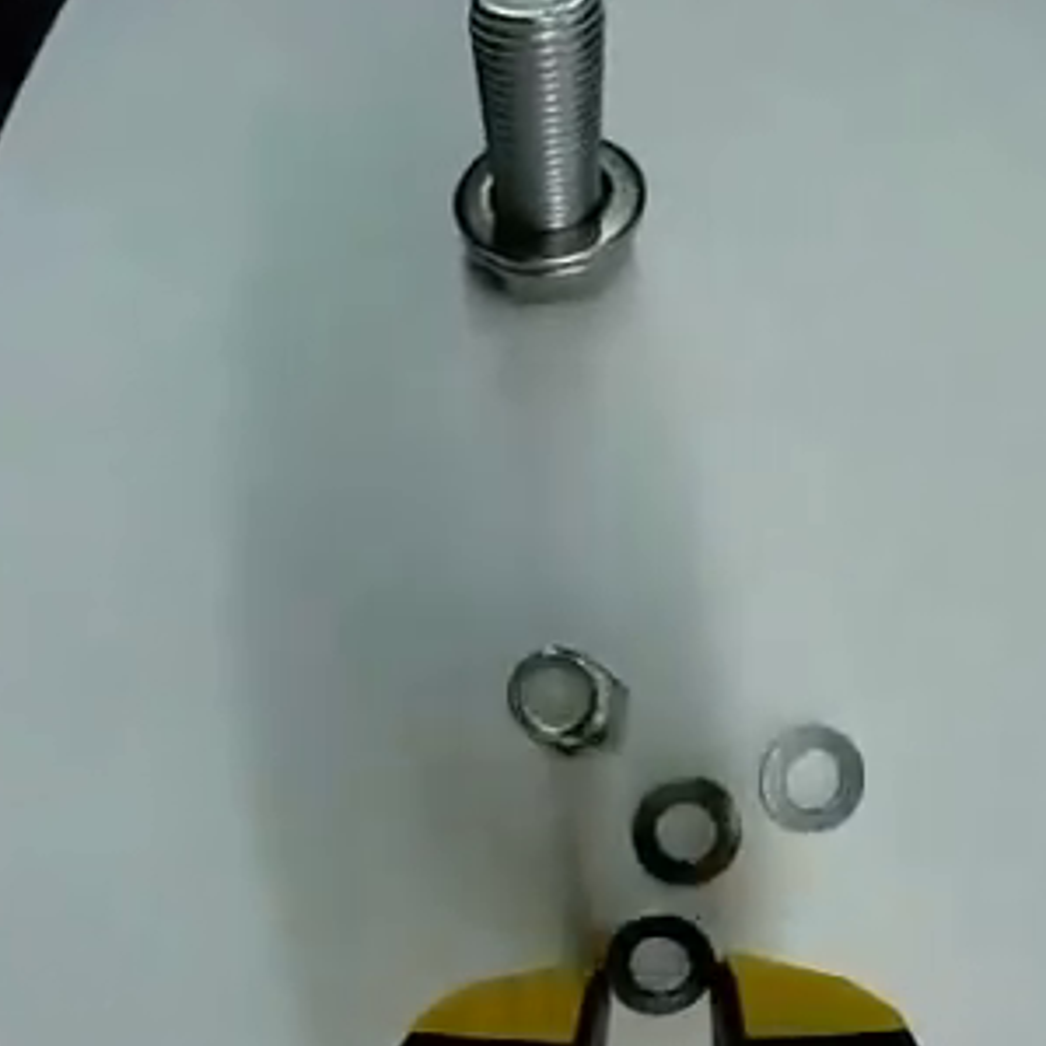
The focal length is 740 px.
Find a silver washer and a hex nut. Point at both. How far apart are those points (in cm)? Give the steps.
Silver washer: pixel (809, 781), depth ≈ 13.3 cm
Hex nut: pixel (561, 697), depth ≈ 13.3 cm
Gap in the image plane ≈ 4.9 cm
Depth gap = 13.3 - 13.3 = 0.0 cm
Distance = √(gap in the image plane² + depth gap²) = √(4.9² + 0.0²) = 4.9 cm
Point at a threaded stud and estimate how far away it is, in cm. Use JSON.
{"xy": [536, 117], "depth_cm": 9.1}
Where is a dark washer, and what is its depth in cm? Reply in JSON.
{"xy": [666, 963], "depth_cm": 12.5}
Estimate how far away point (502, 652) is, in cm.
13.4
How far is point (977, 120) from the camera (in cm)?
15.5
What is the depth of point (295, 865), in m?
0.13
